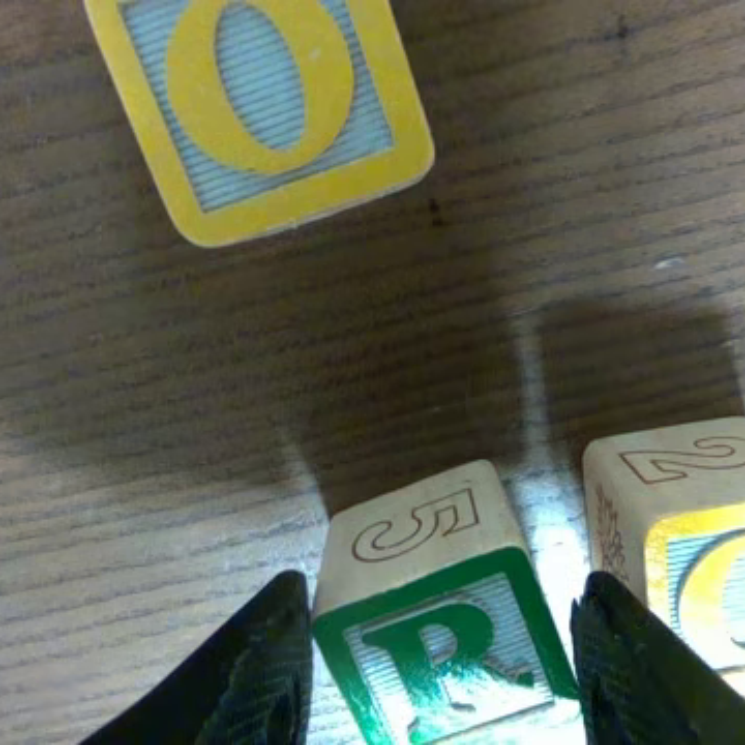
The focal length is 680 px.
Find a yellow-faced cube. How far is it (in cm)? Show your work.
Position in the image: (270, 94)
Edges: (136, 130), (402, 47)
Span in the image = sqrt((402 - 136)**2 + (130 - 47)**2) = 279 px
Physical span ~ 3.0 cm
Depth = focal length * physical span / span in the image = 680 * 3.0 / 279 = 7.3 cm
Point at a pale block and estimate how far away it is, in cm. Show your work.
Position in the image: (439, 642)
Edges: (324, 653), (534, 578)
Span in the image = sqrt((534 - 324)**2 + (653 - 578)**2) = 223 px
Physical span ~ 3.0 cm
Depth = focal length * physical span / span in the image = 680 * 3.0 / 223 = 9.1 cm
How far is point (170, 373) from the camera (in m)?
0.11
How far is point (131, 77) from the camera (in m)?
0.07
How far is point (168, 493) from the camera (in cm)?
11.3
